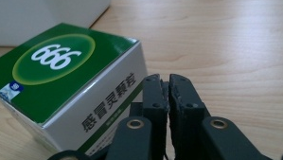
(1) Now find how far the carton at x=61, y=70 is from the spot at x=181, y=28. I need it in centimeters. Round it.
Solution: 20 cm
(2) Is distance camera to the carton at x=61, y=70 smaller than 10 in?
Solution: Yes
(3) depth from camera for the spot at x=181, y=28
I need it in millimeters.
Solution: 284 mm
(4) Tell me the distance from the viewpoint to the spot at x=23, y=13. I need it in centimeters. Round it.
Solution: 27 cm
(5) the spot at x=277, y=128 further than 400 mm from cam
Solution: No
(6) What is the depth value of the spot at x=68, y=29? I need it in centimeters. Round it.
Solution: 17 cm
